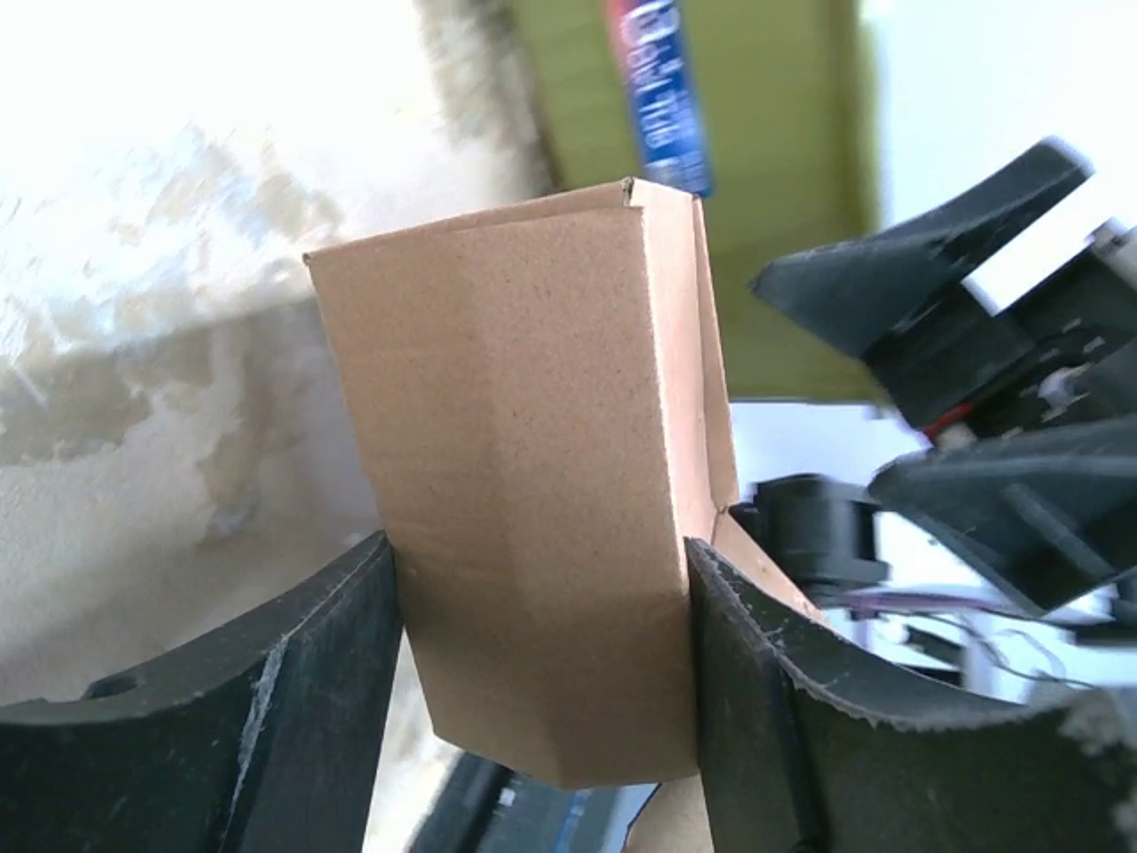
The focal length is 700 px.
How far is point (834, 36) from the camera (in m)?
0.257
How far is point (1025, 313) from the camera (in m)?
0.250
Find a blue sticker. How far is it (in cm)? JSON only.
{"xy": [645, 27], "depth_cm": 27.7}
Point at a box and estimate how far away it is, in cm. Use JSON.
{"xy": [526, 350], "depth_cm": 10.0}
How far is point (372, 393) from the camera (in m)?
0.113
